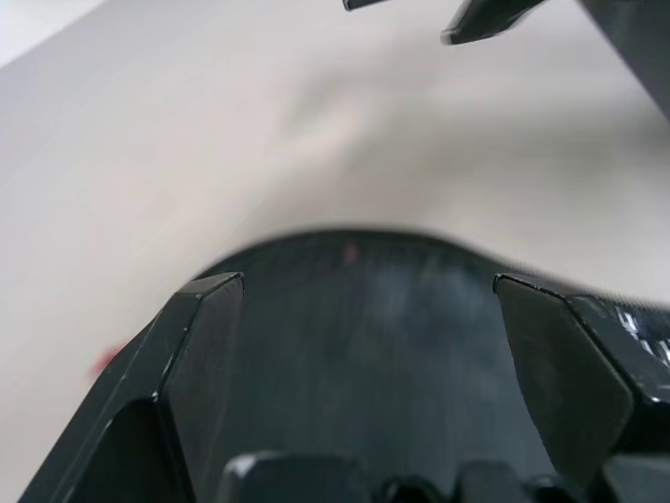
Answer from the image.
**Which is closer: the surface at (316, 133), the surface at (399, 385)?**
The surface at (399, 385)

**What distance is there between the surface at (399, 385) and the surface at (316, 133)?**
20.2 cm

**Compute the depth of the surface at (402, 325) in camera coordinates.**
18.1 cm

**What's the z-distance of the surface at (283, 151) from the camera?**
30.0 cm

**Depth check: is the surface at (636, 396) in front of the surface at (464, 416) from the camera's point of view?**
Yep

